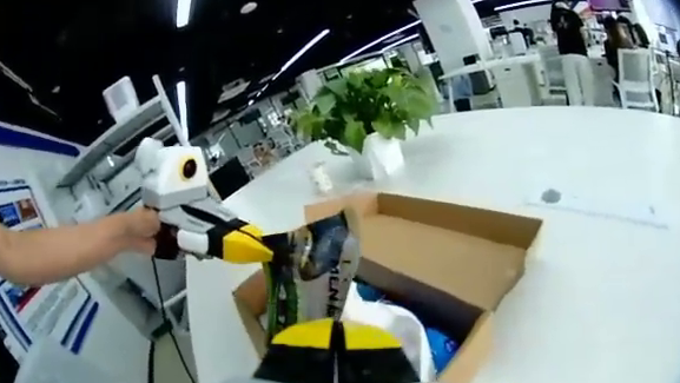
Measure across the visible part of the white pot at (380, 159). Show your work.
Actual size ~ 13.8 cm
Edge pixels: (355, 164), (400, 146)
Size in the image = sqrt((400 - 355)**2 + (164 - 146)**2) = 48 px
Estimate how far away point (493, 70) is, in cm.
212.2
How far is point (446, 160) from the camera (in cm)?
59.2
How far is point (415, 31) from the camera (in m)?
4.622
